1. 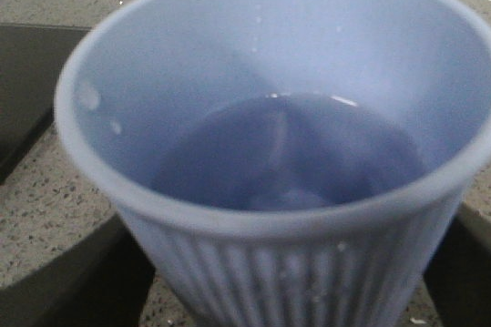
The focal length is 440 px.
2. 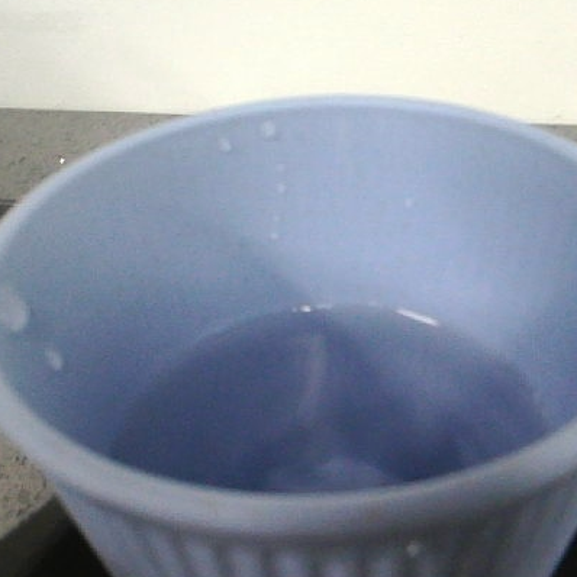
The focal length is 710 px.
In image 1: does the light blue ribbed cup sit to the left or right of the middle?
right
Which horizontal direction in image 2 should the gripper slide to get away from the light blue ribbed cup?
left
